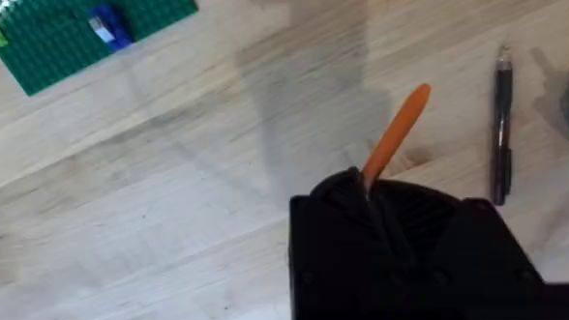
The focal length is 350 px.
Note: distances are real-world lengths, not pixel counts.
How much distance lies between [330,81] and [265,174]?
0.10 metres

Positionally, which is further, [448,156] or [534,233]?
[534,233]

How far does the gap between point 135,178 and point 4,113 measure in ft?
0.39

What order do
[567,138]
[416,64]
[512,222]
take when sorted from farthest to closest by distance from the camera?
1. [512,222]
2. [567,138]
3. [416,64]

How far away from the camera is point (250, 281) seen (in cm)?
35.8

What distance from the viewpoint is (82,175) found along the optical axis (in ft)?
1.04

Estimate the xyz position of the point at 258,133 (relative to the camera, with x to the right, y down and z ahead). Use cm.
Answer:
(-2.2, -2.3, 30.8)

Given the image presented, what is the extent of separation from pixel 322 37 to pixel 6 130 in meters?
0.28

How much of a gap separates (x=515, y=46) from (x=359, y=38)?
0.13 m

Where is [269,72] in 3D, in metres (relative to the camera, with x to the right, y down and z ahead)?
(-0.012, -0.072, 0.292)

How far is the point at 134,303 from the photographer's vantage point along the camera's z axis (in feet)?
1.19

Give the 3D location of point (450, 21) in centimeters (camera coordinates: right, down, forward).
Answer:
(13.3, -11.1, 28.2)

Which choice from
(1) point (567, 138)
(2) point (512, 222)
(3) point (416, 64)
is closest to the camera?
(3) point (416, 64)

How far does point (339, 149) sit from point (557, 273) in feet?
0.89

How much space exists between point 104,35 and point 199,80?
77 millimetres

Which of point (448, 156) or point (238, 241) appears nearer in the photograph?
point (448, 156)

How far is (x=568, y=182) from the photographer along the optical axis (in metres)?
0.33

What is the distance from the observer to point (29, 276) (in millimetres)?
350

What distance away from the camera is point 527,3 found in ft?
0.92

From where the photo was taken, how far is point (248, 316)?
372mm

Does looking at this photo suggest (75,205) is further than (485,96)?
Yes

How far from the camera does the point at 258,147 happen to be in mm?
312

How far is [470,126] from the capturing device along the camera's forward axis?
31.2 cm
